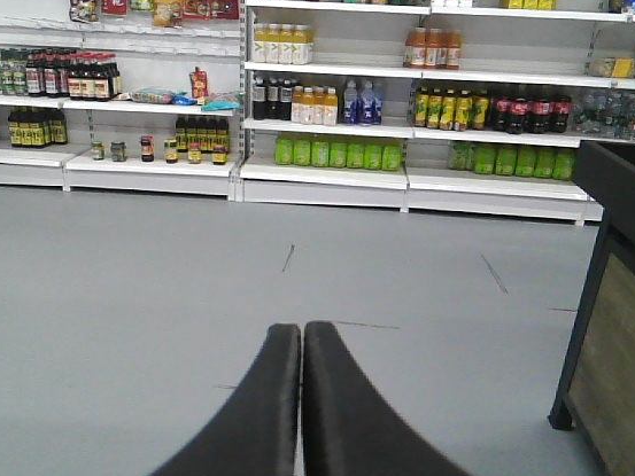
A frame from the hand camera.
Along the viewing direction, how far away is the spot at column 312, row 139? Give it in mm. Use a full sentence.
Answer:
The estimated depth of the spot at column 312, row 139 from the camera is 3064 millimetres.
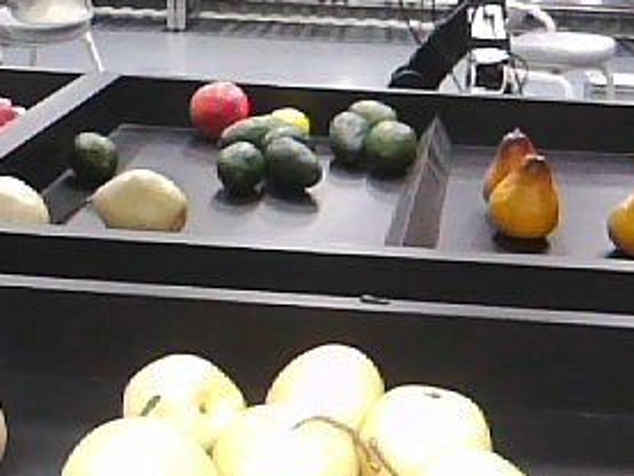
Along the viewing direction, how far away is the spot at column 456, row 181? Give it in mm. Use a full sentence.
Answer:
The estimated depth of the spot at column 456, row 181 from the camera is 1390 millimetres.
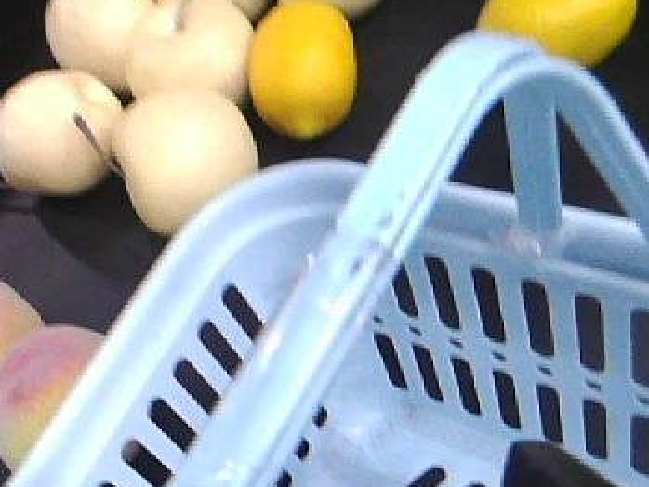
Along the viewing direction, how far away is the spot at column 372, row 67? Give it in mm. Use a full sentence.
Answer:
The estimated depth of the spot at column 372, row 67 from the camera is 560 millimetres.
